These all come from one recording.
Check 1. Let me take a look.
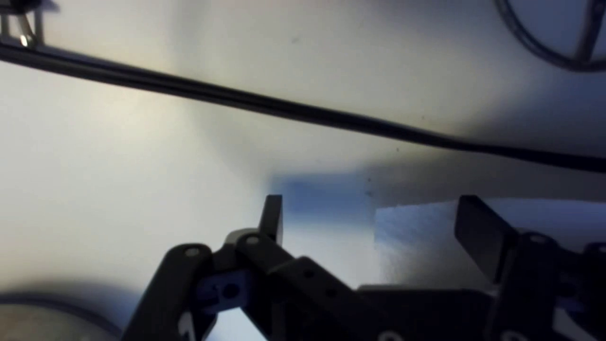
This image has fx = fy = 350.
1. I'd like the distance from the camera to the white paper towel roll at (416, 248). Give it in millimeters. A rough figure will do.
The depth is 192 mm.
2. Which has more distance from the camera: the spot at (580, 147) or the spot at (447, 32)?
The spot at (580, 147) lies farther out.
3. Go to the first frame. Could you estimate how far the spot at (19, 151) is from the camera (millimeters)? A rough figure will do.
Roughly 159 mm.
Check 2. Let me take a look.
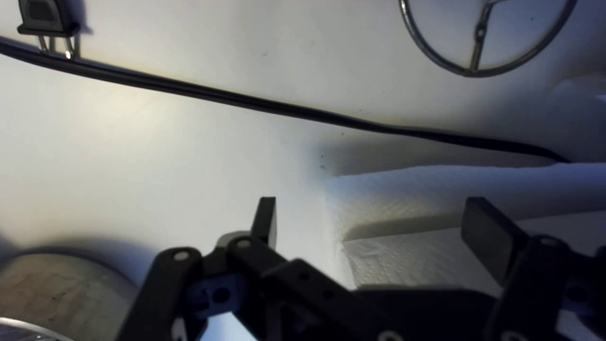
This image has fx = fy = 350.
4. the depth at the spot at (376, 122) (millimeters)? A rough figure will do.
237 mm or so.
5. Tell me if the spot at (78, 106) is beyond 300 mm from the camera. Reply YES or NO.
NO
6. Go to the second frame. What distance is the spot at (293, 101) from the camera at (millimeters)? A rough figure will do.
Roughly 224 mm.
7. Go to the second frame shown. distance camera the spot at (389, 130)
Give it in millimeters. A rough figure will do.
The depth is 239 mm.
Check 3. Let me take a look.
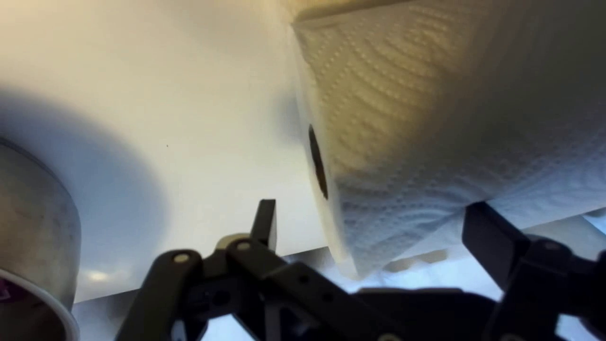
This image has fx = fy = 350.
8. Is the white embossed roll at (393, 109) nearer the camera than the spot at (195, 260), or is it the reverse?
Pretty sure it's the spot at (195, 260).
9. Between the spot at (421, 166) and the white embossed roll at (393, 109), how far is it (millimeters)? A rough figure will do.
Roughly 25 mm in a straight line.
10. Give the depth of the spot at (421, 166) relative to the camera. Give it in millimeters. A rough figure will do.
Approximately 136 mm.
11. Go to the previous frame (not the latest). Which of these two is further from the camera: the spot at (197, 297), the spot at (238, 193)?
I'd go with the spot at (238, 193).
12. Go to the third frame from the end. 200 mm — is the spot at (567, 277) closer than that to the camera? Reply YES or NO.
YES
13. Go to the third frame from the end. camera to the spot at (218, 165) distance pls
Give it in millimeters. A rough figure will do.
Approximately 169 mm.
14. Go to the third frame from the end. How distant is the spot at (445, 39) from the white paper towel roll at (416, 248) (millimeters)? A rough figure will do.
Close to 108 mm.
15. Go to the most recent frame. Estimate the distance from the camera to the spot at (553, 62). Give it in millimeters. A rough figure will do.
Somewhere near 132 mm.
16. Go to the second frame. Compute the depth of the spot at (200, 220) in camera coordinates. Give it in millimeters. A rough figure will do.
240 mm or so.
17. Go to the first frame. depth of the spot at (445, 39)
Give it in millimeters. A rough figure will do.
159 mm, roughly.
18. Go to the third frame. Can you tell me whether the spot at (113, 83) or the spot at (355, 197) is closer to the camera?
That would be the spot at (355, 197).
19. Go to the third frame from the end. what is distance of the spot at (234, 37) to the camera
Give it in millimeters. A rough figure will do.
I'd say 151 mm.
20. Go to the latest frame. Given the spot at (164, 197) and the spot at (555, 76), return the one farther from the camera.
The spot at (164, 197) is farther.
